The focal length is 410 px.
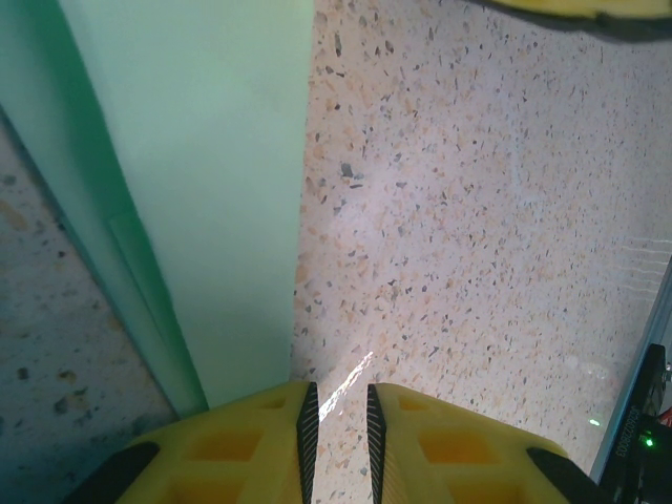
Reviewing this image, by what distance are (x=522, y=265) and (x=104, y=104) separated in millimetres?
161

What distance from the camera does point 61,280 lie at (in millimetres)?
62

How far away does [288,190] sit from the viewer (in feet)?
0.280

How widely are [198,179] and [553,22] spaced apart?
7.4 cm

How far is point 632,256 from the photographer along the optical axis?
299 mm

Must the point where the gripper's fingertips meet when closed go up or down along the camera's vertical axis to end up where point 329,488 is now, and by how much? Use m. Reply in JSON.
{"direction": "down", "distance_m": 0.028}

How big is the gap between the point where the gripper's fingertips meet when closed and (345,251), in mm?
35

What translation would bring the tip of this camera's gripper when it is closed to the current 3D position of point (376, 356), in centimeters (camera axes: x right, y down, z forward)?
(1.0, -0.5, 2.1)

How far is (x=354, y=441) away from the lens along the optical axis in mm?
111

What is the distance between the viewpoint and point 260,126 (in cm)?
7.9

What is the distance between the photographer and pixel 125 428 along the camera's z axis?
7.0 cm

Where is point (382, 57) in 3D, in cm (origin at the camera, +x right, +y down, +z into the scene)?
(1.2, -4.9, 10.3)

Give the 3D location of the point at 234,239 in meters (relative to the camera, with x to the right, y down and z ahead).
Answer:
(-0.019, -0.002, 0.077)

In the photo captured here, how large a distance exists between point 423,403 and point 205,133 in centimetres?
6.3

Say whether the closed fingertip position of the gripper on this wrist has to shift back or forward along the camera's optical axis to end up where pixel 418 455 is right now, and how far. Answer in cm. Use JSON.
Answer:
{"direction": "back", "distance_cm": 3.3}

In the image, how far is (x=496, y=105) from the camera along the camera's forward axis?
0.468 feet

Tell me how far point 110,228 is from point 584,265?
238mm

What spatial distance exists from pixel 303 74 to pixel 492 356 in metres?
0.130

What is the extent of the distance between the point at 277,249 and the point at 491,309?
0.104 meters

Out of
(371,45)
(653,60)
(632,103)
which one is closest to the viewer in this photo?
(371,45)

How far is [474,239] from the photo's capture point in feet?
0.468

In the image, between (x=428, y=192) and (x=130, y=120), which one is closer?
(x=130, y=120)

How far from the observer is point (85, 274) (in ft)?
0.209

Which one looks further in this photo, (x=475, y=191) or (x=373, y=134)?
(x=475, y=191)

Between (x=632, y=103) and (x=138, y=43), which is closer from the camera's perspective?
(x=138, y=43)

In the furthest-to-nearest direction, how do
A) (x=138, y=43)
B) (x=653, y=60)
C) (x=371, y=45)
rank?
(x=653, y=60) > (x=371, y=45) > (x=138, y=43)

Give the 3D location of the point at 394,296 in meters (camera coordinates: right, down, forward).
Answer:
(0.017, 0.013, 0.116)
